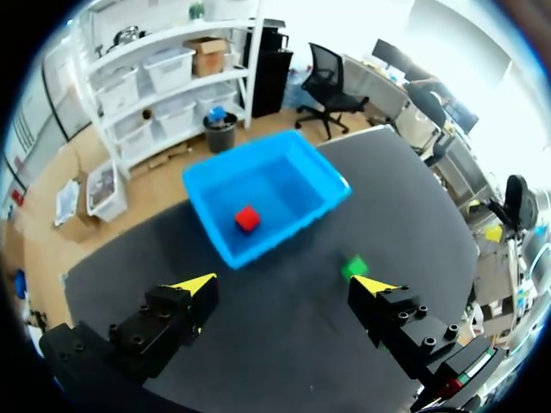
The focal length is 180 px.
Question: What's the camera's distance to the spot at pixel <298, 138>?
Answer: It's roughly 33.0 cm from the lens.

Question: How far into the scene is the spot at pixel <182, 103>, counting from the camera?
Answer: It's 100.4 cm away.

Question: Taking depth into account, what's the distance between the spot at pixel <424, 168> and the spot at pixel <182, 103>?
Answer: roughly 149.4 cm

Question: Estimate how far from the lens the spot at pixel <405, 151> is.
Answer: I'd estimate 55.4 cm.

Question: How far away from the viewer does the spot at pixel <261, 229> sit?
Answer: 30.2 cm or so.

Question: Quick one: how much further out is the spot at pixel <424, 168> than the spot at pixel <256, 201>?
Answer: Something like 21.1 cm.

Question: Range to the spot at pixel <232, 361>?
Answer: 19.0 cm or so.

